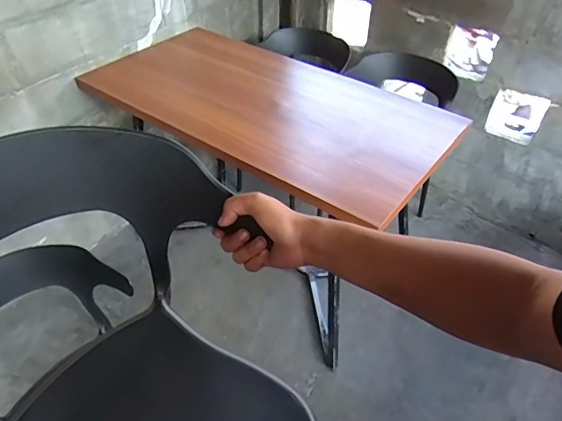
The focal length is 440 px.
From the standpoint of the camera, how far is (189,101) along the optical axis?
146.9 centimetres

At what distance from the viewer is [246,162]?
1.216m

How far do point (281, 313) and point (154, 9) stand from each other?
130.4cm

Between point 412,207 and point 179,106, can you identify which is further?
point 412,207

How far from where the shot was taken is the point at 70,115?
1666 millimetres

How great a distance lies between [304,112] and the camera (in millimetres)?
1442

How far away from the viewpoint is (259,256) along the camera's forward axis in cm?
51.7

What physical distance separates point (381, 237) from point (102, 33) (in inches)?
61.16

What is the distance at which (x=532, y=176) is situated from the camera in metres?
2.047

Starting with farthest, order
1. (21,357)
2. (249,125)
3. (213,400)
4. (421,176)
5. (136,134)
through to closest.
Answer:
(21,357) → (249,125) → (421,176) → (213,400) → (136,134)

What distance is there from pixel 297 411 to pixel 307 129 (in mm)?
911

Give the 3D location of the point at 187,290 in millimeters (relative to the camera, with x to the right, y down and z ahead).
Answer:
(-374, 322, 1773)

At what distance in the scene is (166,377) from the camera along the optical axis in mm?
599

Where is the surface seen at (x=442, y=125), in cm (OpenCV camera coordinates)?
(50.0, -26.2, 138.4)

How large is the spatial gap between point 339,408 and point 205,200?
116.8 cm

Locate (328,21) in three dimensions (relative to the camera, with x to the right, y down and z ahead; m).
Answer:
(0.231, -0.926, 2.186)

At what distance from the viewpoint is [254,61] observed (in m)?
1.665

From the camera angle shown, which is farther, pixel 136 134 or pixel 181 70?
pixel 181 70

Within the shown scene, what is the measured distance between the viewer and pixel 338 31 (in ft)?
7.167

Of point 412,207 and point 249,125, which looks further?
point 412,207

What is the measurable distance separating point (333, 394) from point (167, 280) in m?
1.034

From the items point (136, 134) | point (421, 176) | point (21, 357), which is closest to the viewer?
point (136, 134)

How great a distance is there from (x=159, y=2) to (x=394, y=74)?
3.285ft
